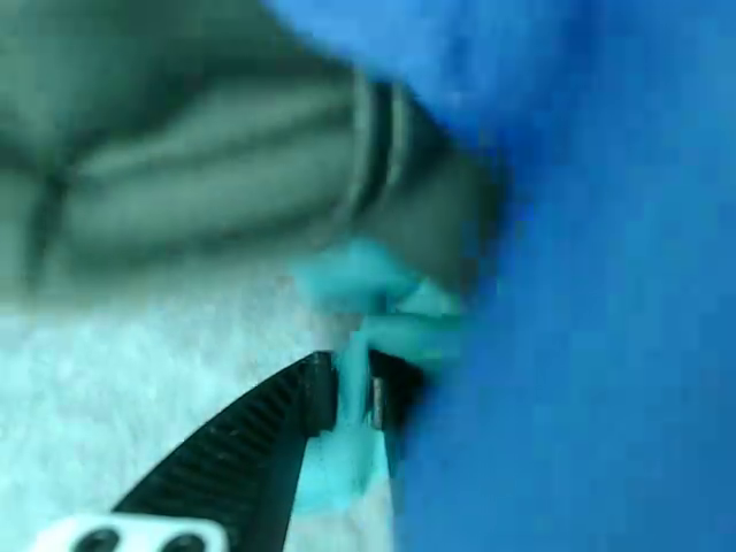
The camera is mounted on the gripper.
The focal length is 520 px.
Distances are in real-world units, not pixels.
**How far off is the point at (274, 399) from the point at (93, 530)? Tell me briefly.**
roughly 4.4cm

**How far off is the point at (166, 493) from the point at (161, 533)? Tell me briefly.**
roughly 1.2cm

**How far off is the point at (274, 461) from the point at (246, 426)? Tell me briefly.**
roughly 1.1cm

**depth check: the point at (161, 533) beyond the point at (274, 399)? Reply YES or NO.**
NO

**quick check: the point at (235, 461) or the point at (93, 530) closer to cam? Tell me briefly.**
The point at (93, 530) is closer.

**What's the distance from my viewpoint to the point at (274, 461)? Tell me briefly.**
9.3cm or so.

